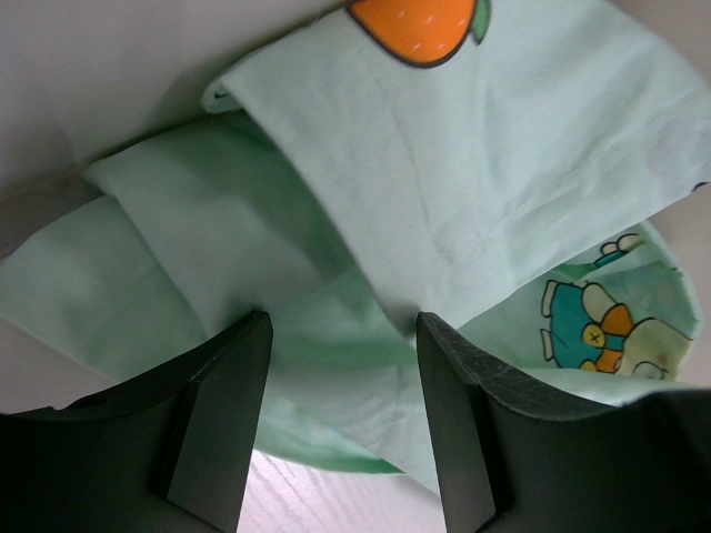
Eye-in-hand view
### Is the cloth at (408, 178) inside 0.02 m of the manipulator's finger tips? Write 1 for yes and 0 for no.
0

